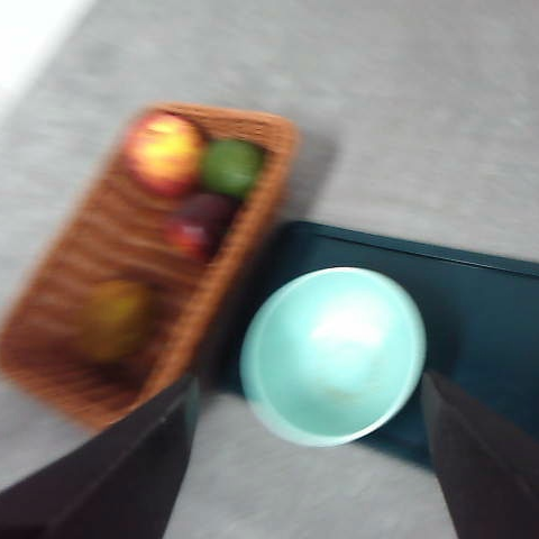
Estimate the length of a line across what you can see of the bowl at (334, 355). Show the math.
True span: about 12.6 cm
Edge pixels: (332, 268), (332, 445)
Apparent span = 445 - 268 = 177 px
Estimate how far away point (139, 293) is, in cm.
43.7
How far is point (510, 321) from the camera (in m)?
0.366
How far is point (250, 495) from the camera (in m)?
0.375
